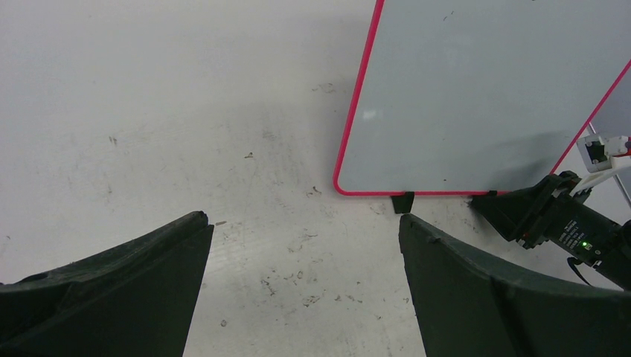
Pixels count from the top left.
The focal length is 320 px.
As for pixel column 128, row 281 and pixel column 100, row 123, the farther away is pixel column 100, row 123.
Looking through the camera, pixel column 364, row 202 is about 0.439 metres away.
Pixel column 208, row 266 has a depth from the camera of 0.361 metres.
In this photo, of pixel column 330, row 34 and pixel column 81, row 224, the more distant one is pixel column 330, row 34.
distance from pixel column 100, row 123 to pixel column 208, row 266 is roughly 0.208 metres
Measured from the camera, pixel column 292, row 212 is 0.406 metres away.
